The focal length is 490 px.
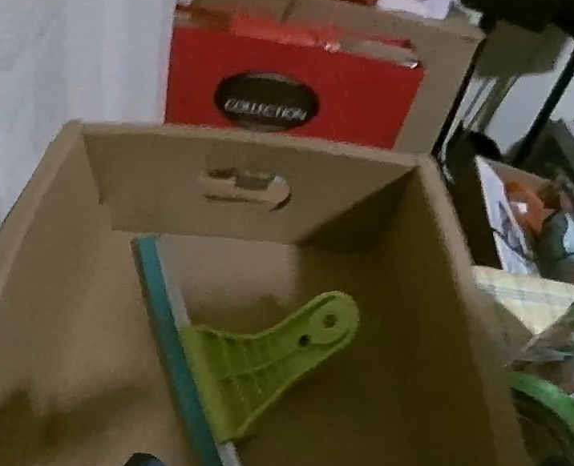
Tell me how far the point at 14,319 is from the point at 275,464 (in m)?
0.153

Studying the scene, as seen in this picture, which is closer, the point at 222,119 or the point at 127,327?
the point at 127,327

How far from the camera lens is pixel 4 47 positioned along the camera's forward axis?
19.0 cm

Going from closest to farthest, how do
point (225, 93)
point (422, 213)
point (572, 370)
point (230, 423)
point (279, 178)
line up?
1. point (572, 370)
2. point (230, 423)
3. point (422, 213)
4. point (279, 178)
5. point (225, 93)

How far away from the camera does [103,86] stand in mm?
363

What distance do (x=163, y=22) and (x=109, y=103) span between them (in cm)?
7.9

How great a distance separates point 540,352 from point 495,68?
37.20 inches

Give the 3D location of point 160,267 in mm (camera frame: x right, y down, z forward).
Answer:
(-83, 20, 316)

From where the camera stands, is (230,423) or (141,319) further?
(141,319)

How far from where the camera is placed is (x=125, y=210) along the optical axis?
12.97 inches

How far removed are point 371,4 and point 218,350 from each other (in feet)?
1.635

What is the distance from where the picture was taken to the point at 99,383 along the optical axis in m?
0.258

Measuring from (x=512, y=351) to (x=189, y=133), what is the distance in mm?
270

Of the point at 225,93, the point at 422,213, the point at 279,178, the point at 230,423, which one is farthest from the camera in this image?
the point at 225,93

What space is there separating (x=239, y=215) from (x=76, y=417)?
6.62 inches

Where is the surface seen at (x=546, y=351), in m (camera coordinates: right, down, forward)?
(0.136, 0.059, 0.228)

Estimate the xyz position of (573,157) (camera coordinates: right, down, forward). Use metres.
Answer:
(0.612, -0.190, 0.943)

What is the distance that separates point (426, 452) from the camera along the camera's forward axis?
0.760ft

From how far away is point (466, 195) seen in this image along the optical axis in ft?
2.371

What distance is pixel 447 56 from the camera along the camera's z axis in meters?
0.595

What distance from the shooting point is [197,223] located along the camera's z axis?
343 millimetres

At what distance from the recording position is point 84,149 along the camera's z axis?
0.288 m

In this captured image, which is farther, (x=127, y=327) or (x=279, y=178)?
(x=279, y=178)
